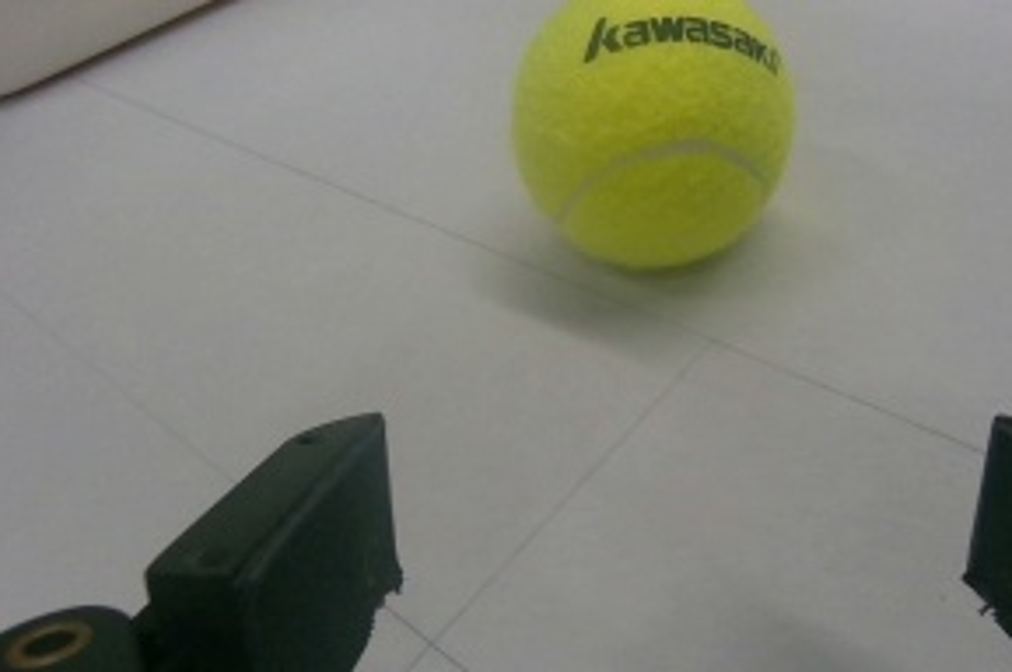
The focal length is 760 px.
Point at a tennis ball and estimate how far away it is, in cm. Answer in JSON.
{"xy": [653, 89], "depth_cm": 15.4}
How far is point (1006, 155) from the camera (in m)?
0.215
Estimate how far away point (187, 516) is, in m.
0.167
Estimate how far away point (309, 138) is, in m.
0.275
